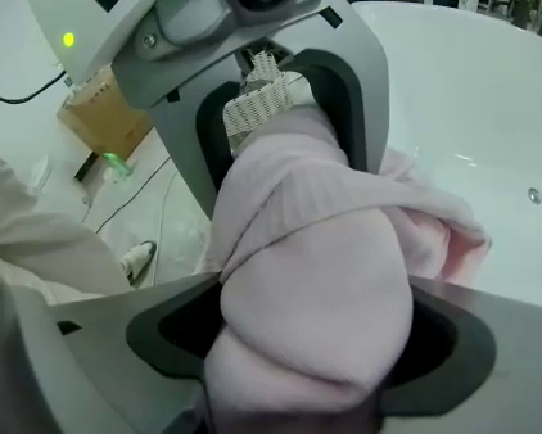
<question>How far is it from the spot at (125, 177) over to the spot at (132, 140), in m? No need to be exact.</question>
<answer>0.34 metres.</answer>
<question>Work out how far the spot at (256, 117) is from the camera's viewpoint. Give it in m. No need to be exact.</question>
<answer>0.57 metres.</answer>
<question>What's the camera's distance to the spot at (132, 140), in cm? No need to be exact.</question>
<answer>139 centimetres.</answer>
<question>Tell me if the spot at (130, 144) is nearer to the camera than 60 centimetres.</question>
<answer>No.</answer>
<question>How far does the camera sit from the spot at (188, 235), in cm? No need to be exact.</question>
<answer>87 centimetres.</answer>
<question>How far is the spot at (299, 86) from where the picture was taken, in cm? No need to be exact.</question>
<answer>107 centimetres.</answer>
